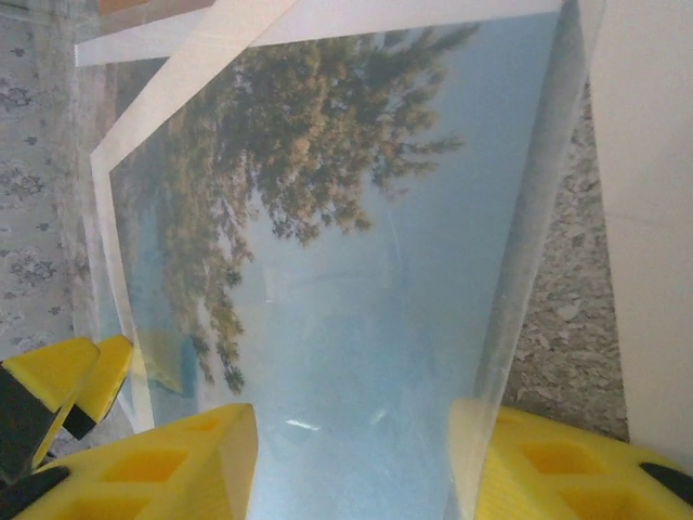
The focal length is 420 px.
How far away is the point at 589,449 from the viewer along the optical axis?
0.068 meters

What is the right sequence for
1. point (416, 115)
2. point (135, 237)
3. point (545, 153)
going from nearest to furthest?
point (545, 153), point (416, 115), point (135, 237)

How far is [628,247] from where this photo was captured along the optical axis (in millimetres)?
69

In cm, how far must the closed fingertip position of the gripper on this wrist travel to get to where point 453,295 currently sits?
3.6

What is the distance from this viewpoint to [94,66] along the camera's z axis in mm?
303

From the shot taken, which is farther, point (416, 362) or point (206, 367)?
point (206, 367)

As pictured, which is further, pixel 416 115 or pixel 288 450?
pixel 288 450

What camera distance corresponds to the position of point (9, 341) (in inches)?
21.56

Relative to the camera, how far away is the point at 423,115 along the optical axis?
0.311 feet

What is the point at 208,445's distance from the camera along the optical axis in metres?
0.071

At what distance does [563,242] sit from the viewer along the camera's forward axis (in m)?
0.076

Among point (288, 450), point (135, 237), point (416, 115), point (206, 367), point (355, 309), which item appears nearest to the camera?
point (416, 115)

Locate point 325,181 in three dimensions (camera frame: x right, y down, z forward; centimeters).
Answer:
(-0.7, -2.3, 12.3)

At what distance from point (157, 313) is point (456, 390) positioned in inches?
8.42

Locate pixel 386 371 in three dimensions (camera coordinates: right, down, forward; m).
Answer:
(0.010, 0.030, 0.114)

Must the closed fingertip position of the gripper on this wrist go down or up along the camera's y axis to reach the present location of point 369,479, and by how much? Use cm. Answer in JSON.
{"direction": "down", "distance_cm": 2.9}

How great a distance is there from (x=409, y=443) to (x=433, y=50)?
96mm

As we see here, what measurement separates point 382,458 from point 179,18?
0.195 m

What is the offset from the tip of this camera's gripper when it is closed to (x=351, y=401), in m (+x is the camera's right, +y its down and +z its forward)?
(0.000, 0.007, 0.033)

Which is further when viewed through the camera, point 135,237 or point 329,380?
point 135,237

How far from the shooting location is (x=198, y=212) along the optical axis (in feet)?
0.636

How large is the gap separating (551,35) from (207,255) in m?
0.160

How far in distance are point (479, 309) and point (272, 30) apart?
0.108 metres

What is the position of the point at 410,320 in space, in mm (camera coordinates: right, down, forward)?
(16, 15, 105)

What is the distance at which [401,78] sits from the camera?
0.098 m

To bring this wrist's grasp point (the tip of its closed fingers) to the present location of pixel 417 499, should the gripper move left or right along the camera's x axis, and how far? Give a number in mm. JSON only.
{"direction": "right", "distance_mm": 17}

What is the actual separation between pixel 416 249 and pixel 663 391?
54 mm
